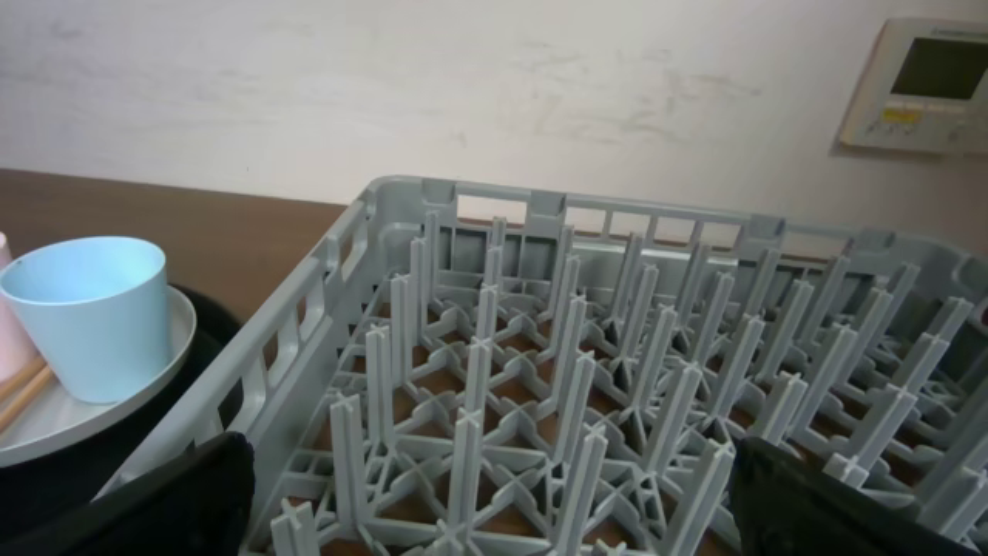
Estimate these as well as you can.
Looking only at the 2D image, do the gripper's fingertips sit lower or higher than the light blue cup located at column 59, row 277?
Lower.
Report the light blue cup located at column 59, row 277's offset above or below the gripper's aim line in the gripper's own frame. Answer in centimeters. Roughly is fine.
5 centimeters down.
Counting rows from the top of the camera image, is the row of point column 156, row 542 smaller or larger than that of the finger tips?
Larger.
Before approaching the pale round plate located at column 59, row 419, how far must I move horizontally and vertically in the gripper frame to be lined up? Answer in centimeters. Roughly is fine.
26 centimeters to the left, 13 centimeters down.
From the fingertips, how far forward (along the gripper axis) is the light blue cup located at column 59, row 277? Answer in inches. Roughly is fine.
8 inches.
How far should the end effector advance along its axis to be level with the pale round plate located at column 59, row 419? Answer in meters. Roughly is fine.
0.16 meters.
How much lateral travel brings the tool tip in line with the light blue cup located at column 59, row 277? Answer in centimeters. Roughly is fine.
26 centimeters to the left.
